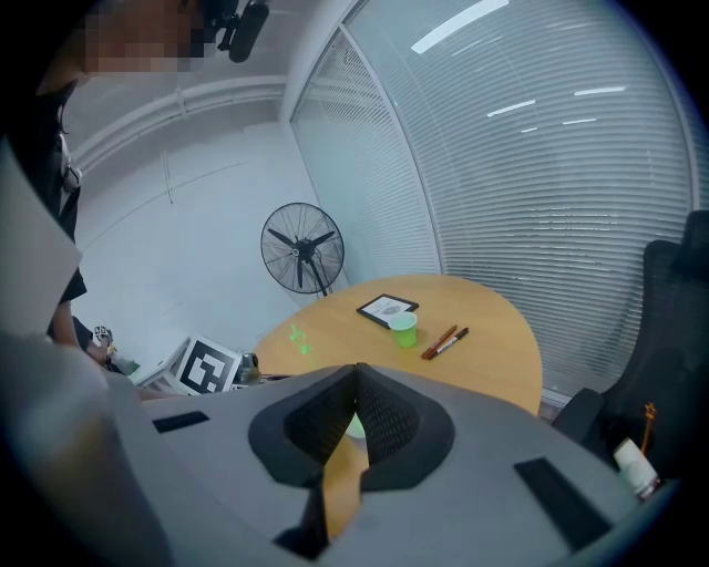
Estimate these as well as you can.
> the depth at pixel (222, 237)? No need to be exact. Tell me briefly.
1314mm or so.
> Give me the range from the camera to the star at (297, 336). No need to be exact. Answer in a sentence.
It's about 656mm away.
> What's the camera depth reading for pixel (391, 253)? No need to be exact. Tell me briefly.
1105mm, roughly.
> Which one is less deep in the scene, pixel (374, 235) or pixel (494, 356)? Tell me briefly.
Looks like pixel (494, 356).
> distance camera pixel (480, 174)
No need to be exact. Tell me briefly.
493mm.
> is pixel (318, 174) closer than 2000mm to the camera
yes
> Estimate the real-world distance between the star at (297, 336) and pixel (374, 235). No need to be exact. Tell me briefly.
Approximately 832mm.
